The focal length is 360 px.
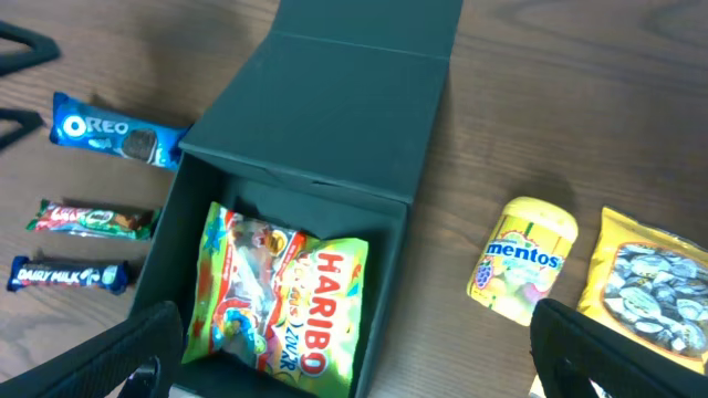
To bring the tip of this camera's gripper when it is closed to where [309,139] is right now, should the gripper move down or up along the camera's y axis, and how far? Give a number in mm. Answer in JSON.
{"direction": "up", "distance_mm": 83}

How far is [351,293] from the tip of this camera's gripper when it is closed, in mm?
224

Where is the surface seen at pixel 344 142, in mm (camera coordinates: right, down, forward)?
(-5, -46, 298)

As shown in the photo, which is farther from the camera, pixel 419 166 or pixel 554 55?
pixel 554 55

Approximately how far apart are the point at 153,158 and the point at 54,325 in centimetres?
21.5

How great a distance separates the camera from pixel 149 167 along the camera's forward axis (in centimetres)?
39.7

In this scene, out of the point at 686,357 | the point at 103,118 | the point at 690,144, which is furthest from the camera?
the point at 103,118

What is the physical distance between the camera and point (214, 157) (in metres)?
0.300

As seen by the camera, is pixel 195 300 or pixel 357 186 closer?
pixel 357 186

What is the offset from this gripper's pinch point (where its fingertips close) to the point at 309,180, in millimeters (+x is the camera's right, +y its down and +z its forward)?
(-33, -48, 192)

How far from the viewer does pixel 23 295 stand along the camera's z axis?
0.393 meters

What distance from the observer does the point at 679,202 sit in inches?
12.12

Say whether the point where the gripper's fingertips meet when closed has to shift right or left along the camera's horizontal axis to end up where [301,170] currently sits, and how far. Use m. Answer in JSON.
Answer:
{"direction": "left", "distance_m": 0.038}

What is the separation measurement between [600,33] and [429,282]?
0.958 ft

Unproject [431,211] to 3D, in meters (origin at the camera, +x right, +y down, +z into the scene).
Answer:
(0.077, 0.014, 0.340)

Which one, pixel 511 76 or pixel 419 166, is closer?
pixel 419 166

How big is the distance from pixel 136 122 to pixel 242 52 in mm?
136

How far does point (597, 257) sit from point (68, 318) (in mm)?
520

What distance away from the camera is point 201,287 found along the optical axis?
12.82 inches

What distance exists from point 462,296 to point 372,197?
130mm

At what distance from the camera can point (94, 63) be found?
17.15 inches

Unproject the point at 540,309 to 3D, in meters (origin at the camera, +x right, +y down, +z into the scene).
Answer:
(0.049, 0.029, 0.092)

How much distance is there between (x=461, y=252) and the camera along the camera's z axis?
329 millimetres

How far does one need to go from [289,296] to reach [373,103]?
191 millimetres

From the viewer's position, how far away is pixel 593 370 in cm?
7.1

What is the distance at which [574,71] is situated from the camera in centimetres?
34.3

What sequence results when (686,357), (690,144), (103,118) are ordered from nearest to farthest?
(686,357) → (690,144) → (103,118)
